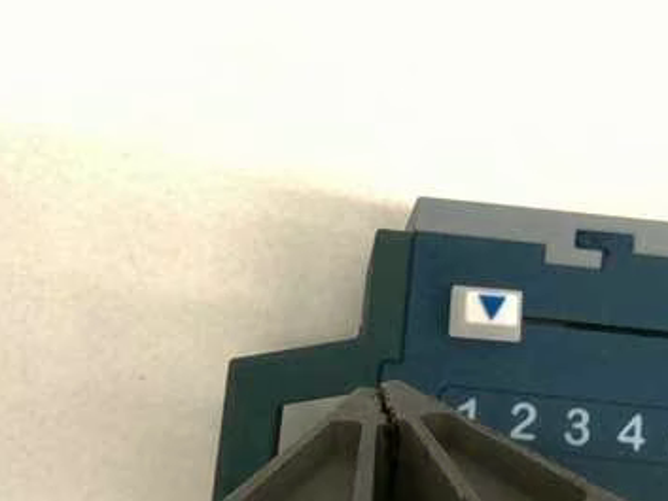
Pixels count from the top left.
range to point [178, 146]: 33.3 cm
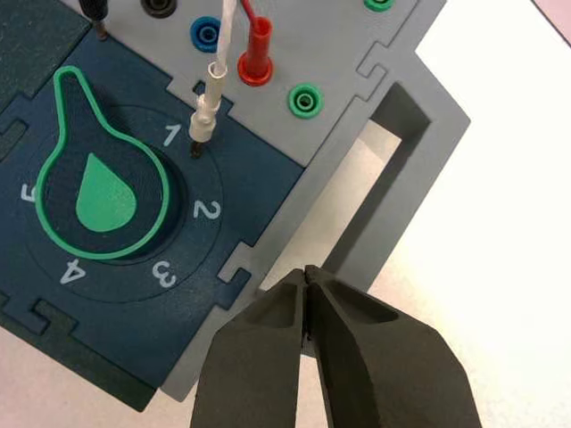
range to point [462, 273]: 24.4 cm
